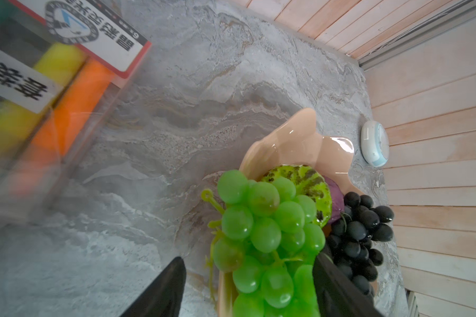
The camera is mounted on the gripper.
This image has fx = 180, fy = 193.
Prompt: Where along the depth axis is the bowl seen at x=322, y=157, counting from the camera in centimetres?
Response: 23.5 centimetres

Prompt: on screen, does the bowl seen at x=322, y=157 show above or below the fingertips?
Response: Above

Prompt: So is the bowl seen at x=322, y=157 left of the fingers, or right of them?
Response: Right

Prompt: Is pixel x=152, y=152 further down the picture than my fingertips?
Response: No

